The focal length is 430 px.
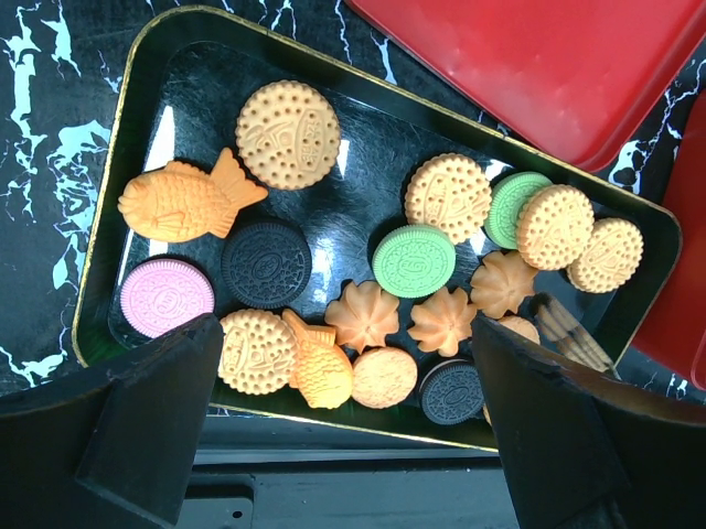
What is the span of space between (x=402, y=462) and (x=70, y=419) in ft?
0.915

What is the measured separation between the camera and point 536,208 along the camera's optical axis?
0.742 ft

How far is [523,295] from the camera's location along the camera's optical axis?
259 mm

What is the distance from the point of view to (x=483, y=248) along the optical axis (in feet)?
0.819

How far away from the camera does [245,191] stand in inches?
7.87

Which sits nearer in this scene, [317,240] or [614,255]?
[317,240]

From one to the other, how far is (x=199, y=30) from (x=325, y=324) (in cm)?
15.4

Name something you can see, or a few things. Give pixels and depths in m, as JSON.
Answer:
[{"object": "cookies", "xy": [414, 260], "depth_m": 0.224}, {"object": "black tray", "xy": [105, 233], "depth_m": 0.190}]

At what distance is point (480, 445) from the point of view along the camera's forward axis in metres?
0.280

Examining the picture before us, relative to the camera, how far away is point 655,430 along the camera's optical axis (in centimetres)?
6.2

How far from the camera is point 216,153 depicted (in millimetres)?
202

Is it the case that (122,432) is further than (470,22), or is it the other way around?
(470,22)

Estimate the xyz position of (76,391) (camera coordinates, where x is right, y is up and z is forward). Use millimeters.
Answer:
(-50, -22, 77)

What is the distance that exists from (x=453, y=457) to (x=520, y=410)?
238 millimetres

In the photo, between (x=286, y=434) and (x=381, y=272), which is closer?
(x=381, y=272)

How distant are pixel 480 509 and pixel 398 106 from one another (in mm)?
305

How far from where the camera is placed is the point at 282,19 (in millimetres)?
192

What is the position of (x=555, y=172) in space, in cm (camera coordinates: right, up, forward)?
(10.8, 5.2, 23.0)
